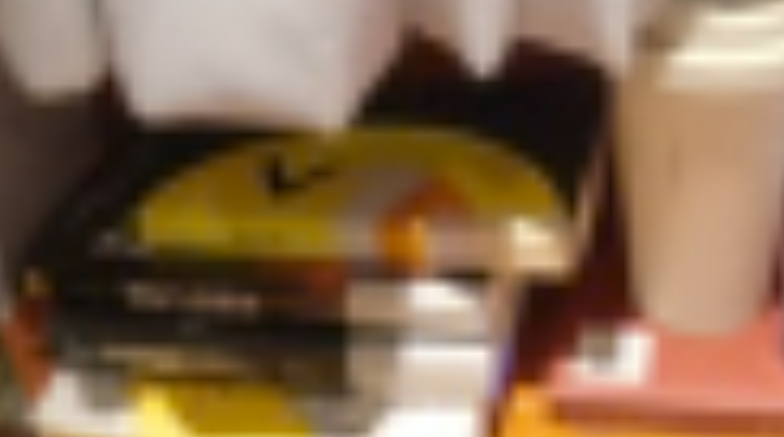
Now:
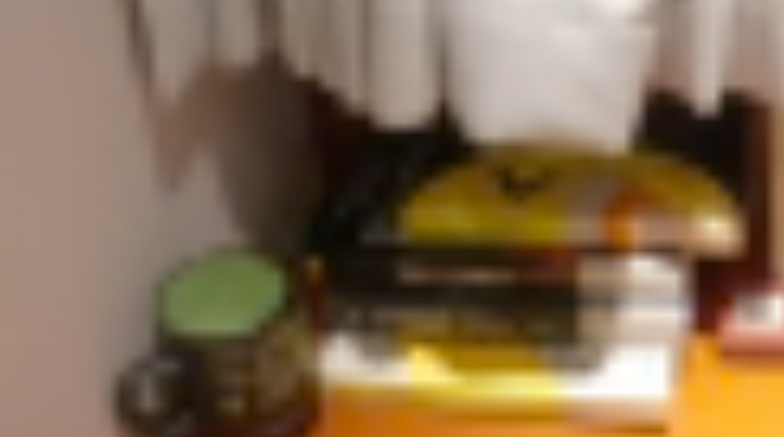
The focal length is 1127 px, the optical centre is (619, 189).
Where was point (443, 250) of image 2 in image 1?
[184, 266]
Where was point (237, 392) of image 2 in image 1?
out of view
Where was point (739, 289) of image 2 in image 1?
[583, 326]
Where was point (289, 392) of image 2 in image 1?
out of view
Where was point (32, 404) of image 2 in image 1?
out of view
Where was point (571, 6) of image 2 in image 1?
out of view
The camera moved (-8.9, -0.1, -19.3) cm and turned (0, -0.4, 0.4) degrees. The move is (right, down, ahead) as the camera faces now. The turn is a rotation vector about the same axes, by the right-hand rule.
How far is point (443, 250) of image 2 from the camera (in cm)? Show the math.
Same point in image 1: (184, 266)
Lens distortion: too large to triangulate
Estimated depth ≈ 68.5 cm
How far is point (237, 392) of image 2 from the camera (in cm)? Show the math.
Same point in image 1: out of view, so can't triangulate
Estimated depth ≈ 59.0 cm
